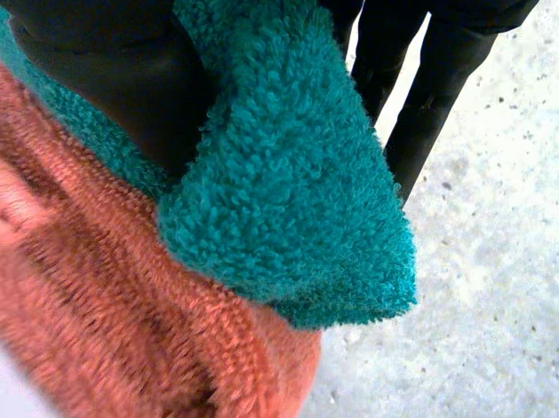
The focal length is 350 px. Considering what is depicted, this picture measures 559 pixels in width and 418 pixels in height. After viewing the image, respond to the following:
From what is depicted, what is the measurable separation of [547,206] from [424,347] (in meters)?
0.259

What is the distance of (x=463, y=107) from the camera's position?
19.48 inches

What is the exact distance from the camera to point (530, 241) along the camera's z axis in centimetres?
48.1

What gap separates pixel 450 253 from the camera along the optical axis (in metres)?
0.491

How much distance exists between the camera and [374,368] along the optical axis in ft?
1.627

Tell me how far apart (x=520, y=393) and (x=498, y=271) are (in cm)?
16.8

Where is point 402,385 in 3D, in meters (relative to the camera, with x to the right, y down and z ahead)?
(0.173, 0.249, 0.492)

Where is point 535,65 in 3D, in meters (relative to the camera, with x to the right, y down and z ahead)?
(0.359, -0.202, 0.486)

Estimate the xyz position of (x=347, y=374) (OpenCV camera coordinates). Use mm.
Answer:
(98, 238, 499)

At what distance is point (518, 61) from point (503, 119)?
0.277 ft

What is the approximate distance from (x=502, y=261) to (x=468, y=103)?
22.7cm

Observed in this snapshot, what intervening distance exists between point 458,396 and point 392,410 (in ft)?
0.303

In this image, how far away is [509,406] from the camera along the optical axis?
477mm

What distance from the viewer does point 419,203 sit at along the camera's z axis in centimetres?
49.7

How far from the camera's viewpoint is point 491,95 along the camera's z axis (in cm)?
49.1

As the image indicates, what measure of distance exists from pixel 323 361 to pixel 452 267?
226mm

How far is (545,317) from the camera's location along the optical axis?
1.563ft

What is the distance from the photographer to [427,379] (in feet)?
1.604
